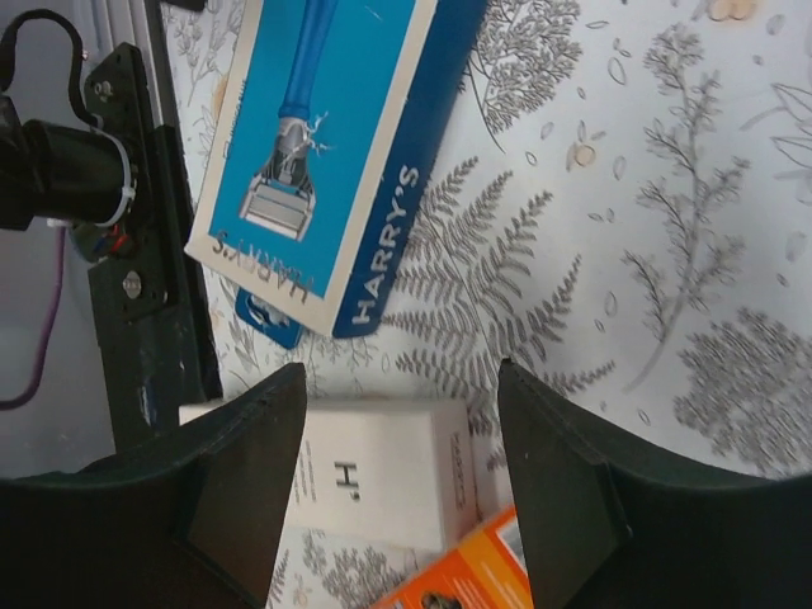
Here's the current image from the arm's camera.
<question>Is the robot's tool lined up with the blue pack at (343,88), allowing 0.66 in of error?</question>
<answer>Nope.</answer>
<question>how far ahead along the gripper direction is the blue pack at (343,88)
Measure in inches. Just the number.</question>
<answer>5.1</answer>
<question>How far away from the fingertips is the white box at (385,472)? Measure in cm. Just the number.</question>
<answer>7.5</answer>
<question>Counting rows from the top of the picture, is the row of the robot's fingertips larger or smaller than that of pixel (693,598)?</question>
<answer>Smaller.</answer>
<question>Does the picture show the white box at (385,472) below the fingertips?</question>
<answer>Yep.</answer>
